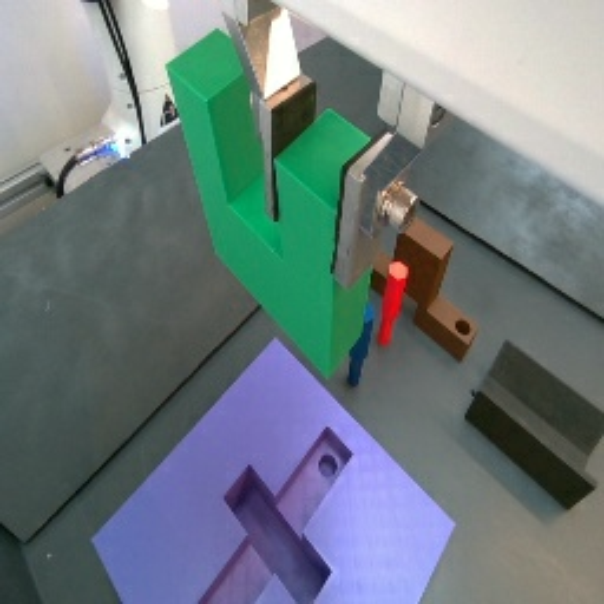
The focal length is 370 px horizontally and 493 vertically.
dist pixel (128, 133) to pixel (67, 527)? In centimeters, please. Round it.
Just about 44 cm.
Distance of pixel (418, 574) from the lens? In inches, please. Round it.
About 12 in from the camera.
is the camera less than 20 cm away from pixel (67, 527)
no
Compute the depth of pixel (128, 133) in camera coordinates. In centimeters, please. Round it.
Roughly 59 cm from the viewpoint.
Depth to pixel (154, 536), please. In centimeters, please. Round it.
Estimated at 32 cm.
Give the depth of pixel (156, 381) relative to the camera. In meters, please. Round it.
The depth is 0.44 m.
